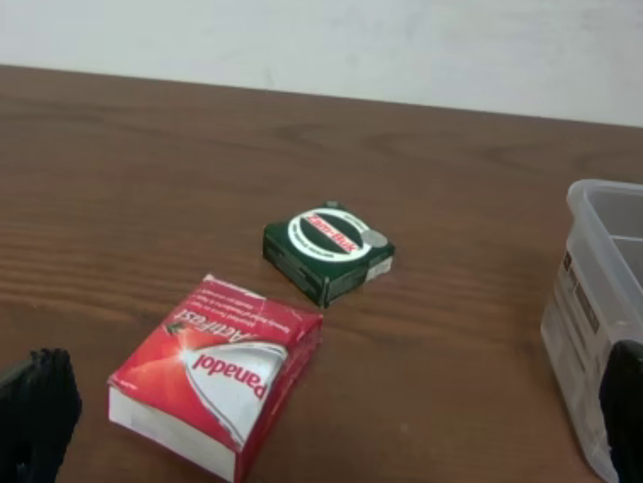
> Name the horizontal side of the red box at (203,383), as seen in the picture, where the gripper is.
right
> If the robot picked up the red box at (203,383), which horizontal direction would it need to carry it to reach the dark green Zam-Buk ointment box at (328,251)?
right
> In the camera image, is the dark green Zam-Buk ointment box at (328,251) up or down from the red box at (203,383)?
up
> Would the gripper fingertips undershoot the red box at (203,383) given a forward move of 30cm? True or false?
false
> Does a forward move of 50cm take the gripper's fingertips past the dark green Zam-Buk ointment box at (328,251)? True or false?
true
